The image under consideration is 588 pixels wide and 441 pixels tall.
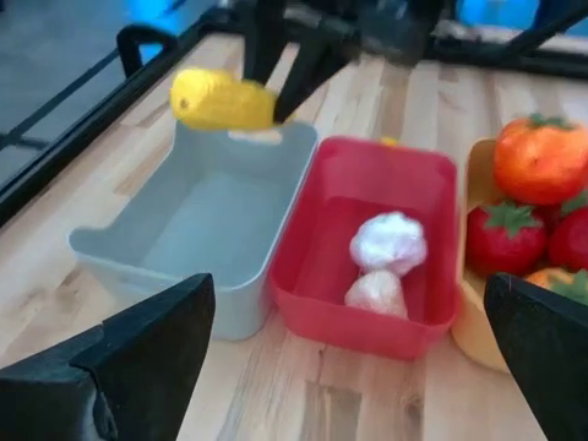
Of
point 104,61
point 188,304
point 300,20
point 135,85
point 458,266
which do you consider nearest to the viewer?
point 188,304

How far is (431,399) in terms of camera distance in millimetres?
271

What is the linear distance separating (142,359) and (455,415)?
0.258m

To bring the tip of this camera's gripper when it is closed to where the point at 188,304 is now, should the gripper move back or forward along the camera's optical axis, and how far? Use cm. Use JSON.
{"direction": "back", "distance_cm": 1.9}

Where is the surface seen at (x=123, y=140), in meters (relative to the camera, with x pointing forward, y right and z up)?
(0.484, -0.203, 0.096)

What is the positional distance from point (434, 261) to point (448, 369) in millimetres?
89

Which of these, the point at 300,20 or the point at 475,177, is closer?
the point at 300,20

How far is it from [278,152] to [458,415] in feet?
0.894

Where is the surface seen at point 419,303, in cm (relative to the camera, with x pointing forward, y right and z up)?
(32.0, 10.3, -6.8)

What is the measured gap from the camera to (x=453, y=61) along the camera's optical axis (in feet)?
2.066

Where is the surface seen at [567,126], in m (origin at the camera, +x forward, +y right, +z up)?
(0.288, 0.207, 0.071)

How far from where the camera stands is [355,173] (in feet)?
1.291

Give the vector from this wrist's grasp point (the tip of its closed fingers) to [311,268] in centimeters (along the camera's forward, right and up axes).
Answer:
(24.1, 0.0, -2.2)

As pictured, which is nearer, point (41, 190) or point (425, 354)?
point (425, 354)

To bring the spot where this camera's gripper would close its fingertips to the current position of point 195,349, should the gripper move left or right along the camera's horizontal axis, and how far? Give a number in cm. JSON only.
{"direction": "left", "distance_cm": 3.9}

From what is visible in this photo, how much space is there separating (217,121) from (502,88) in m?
0.495

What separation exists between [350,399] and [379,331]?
5.5cm

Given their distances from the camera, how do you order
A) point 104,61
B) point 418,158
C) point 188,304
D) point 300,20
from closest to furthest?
1. point 188,304
2. point 300,20
3. point 418,158
4. point 104,61

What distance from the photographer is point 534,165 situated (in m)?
0.285

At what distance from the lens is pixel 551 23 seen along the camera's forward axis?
1.869ft

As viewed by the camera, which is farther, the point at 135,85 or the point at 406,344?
the point at 135,85

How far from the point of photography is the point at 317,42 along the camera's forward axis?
274 mm

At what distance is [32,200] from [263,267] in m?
0.295

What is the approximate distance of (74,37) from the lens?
2.710 m

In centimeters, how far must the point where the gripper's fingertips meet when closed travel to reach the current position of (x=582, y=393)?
5.5

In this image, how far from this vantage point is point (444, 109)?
537 mm

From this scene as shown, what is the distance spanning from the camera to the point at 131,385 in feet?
0.229
